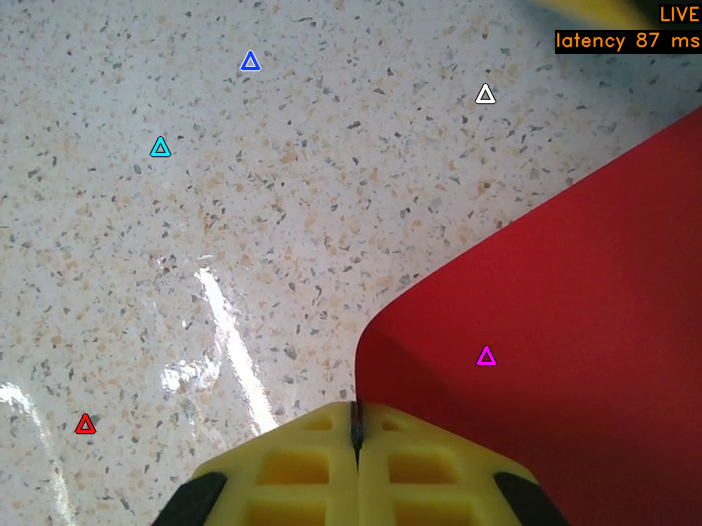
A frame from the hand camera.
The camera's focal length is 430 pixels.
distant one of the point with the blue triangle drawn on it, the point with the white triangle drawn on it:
the point with the blue triangle drawn on it
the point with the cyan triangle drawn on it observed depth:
0.158 m
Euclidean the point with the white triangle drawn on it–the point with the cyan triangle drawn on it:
0.116 m
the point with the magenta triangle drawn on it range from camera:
0.113 m
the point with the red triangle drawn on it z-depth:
0.143 m
